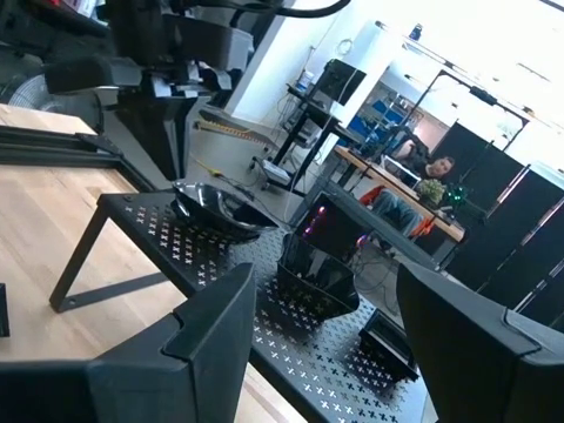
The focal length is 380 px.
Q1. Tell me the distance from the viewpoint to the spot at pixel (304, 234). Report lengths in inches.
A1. 123.1 in.

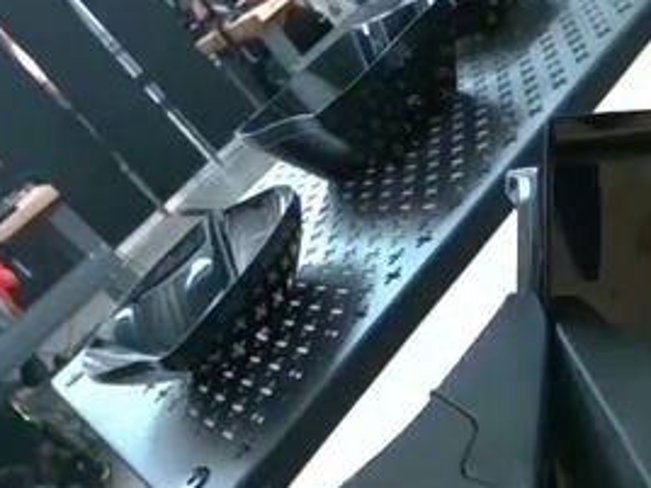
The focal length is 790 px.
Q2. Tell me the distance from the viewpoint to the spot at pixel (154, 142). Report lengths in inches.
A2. 177.7 in.

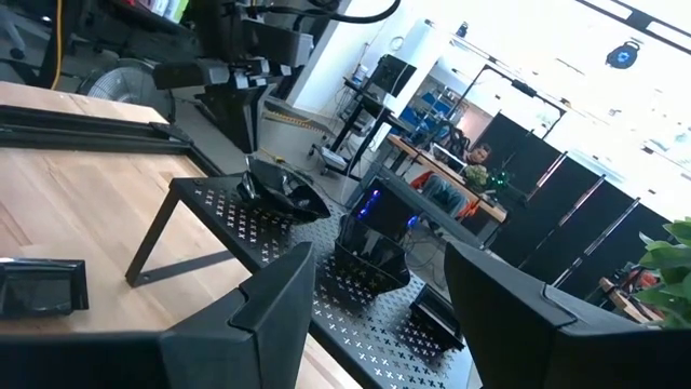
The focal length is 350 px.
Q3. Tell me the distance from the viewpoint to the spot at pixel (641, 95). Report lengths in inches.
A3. 155.6 in.

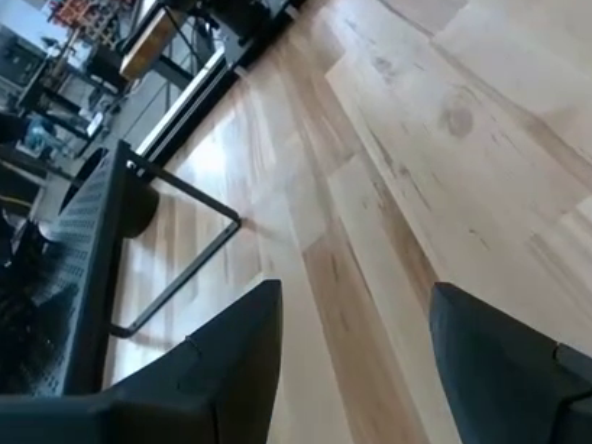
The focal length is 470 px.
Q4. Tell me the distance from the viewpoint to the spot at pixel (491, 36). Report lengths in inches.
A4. 12.8 in.

